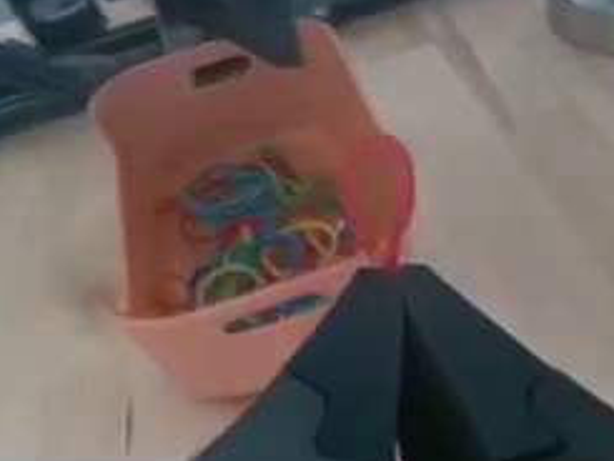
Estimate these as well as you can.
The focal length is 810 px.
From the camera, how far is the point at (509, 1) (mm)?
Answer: 582 millimeters
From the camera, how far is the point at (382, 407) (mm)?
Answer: 70 millimeters
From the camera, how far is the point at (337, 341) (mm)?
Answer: 83 millimeters
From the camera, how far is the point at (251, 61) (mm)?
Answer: 483 millimeters
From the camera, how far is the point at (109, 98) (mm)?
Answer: 465 millimeters
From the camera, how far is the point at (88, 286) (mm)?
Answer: 470 millimeters
